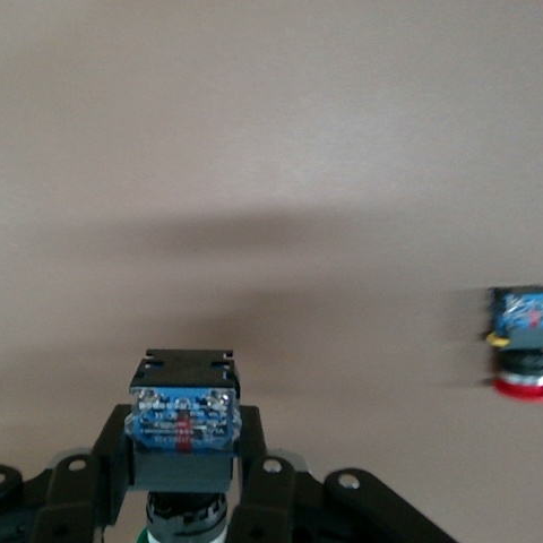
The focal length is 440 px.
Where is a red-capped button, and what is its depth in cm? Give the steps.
Position in the image: (522, 338)
Endpoints: (517, 397), (529, 285)
Size in pixels = √((529 - 517)² + (397 - 285)²) = 113 px
Actual size ≈ 8.0 cm
Depth = focal length · actual size / size in pixels = 440 · 8.0 / 113 = 31.2 cm
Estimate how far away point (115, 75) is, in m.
0.33
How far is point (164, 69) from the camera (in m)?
0.32
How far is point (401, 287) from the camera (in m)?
0.33
